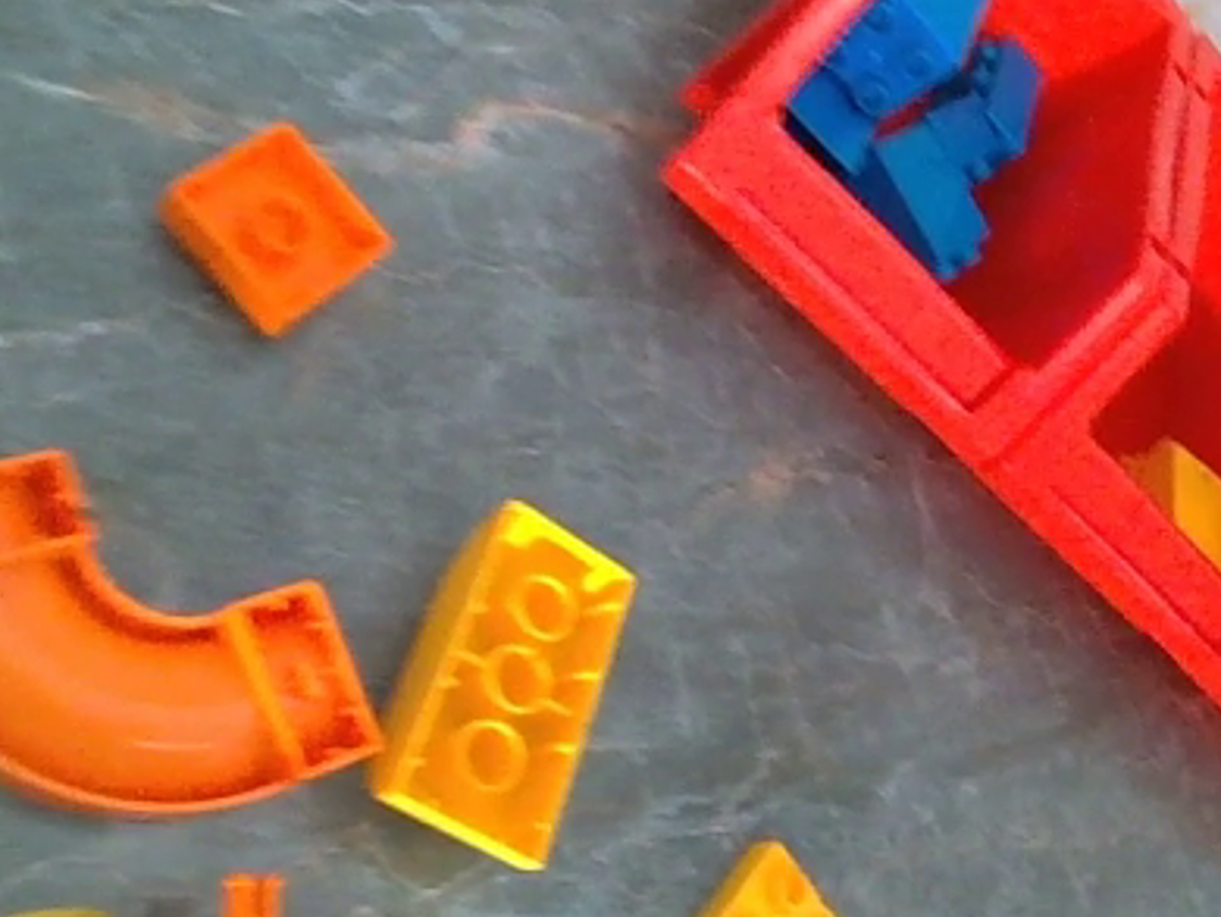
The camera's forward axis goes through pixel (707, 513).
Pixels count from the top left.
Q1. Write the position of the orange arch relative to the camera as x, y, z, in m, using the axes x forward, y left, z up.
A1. (0.192, 0.097, -0.029)

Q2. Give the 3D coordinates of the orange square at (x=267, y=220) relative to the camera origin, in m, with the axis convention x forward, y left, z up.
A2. (0.241, 0.087, 0.058)

